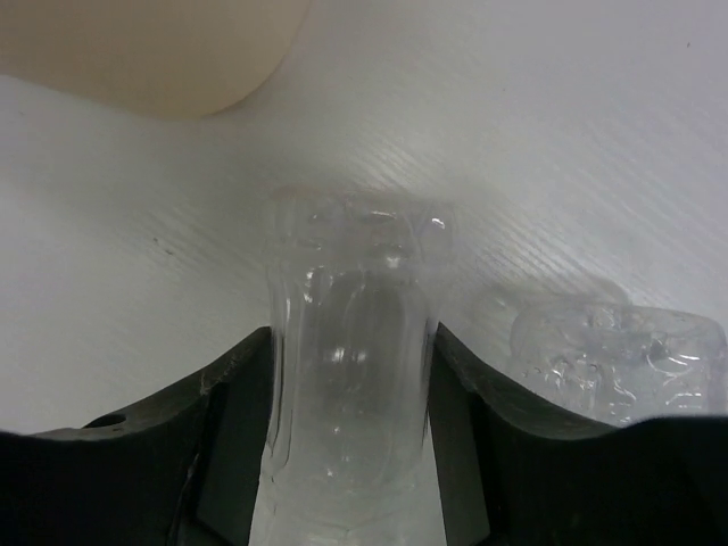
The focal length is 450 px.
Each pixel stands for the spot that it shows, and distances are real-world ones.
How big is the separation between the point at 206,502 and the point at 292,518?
124 mm

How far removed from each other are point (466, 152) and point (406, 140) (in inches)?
0.86

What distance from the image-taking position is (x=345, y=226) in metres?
0.165

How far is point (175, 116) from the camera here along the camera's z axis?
0.163m

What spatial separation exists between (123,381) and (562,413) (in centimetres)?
16.9

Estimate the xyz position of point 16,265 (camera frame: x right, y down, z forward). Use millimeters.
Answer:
(-138, -4, 176)

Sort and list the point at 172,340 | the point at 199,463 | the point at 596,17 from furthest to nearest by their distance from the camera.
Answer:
the point at 172,340
the point at 596,17
the point at 199,463

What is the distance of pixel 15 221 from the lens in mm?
173

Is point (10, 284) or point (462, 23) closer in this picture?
point (462, 23)

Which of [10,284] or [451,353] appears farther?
[10,284]

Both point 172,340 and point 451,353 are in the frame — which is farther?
point 172,340

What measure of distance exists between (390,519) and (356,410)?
2.02 inches

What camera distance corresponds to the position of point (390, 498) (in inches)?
7.19

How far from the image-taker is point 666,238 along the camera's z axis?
159 millimetres

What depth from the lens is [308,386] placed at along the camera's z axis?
0.573 feet

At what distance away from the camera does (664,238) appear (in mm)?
159

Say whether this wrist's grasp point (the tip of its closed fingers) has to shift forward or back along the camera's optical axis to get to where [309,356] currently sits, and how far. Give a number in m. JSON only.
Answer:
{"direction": "forward", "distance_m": 0.024}

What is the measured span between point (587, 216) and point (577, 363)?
0.178 ft

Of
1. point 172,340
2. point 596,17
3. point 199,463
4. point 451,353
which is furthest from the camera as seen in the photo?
point 172,340

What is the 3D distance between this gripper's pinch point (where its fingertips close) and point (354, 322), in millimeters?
21

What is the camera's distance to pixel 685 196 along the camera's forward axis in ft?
0.513

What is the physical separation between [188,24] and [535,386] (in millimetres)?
182

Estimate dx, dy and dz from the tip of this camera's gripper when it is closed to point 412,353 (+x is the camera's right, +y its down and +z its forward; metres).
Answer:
(0.023, 0.010, 0.024)

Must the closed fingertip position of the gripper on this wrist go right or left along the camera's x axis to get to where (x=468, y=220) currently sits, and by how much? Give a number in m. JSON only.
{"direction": "right", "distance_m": 0.042}

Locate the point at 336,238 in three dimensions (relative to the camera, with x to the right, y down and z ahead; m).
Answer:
(-0.011, -0.014, 0.166)

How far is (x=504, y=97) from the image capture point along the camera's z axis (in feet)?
0.511

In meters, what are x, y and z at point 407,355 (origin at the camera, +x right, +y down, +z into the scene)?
(0.016, 0.030, 0.173)
